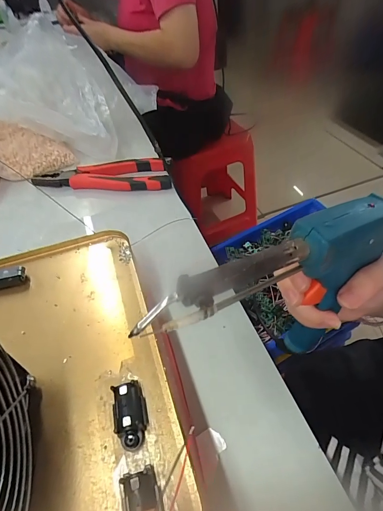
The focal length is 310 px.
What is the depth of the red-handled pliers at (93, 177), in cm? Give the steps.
Edges: (30, 179), (169, 175)
Real size across the view ≈ 20.2 cm
Apparent size = √((169 - 30)² + (179 - 175)²) = 139 px
Distance = focal length · real size / apparent size = 310 · 20.2 / 139 = 45.1 cm
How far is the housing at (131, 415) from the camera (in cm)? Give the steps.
Edges: (127, 381), (133, 450)
Real size across the view ≈ 4.1 cm
Apparent size = √((133 - 127)² + (450 - 381)²) = 69 px
Distance = focal length · real size / apparent size = 310 · 4.1 / 69 = 18.4 cm
